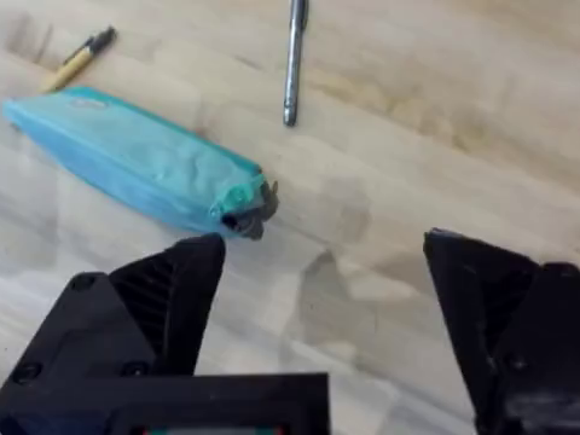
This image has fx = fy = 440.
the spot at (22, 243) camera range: 47 centimeters.
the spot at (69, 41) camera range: 48 centimeters.
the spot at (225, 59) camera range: 45 centimeters.
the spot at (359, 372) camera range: 40 centimeters.
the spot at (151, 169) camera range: 36 centimeters.
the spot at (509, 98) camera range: 40 centimeters.
